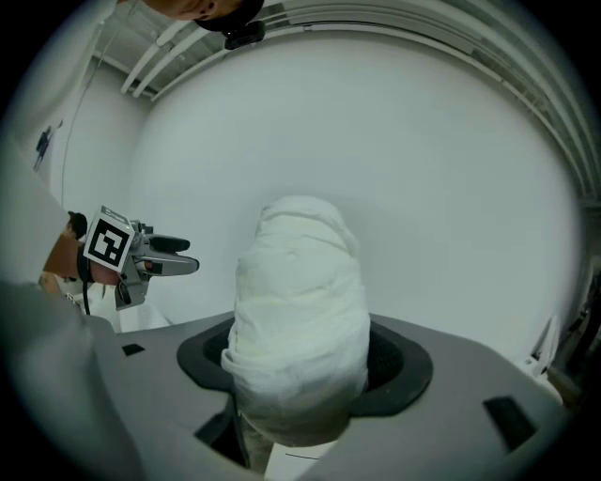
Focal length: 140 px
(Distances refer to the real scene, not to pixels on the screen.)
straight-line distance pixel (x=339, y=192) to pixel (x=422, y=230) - 305 mm.
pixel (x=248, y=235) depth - 520 mm.
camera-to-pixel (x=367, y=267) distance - 430 mm.
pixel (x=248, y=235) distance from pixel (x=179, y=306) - 698 mm.
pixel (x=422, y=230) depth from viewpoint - 382 mm.
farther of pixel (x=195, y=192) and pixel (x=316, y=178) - Pixel (x=195, y=192).
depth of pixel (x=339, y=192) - 438 mm.
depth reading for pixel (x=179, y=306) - 666 mm.
